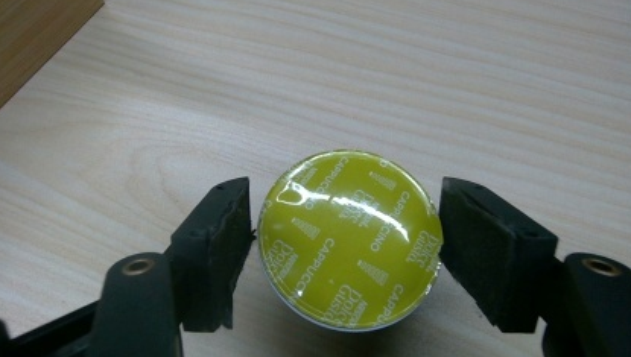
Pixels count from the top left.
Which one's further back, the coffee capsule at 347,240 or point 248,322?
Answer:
point 248,322
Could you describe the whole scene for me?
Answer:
A round, shiny yellow-green lid printed with the word "CAPPUCCINO" sits between two black gripper fingers. Beneath it is a pale surface with a wood grain, and a browner wooden edge shows in the top left corner.
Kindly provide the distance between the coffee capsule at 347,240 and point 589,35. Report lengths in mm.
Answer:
~208 mm
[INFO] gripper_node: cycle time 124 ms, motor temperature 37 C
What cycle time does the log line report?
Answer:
124 ms
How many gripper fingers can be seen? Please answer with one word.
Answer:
Two
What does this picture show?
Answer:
It shows a black two-fingered gripper on either side of a coffee capsule with a glossy yellow-green lid, over a light wood-grain surface.
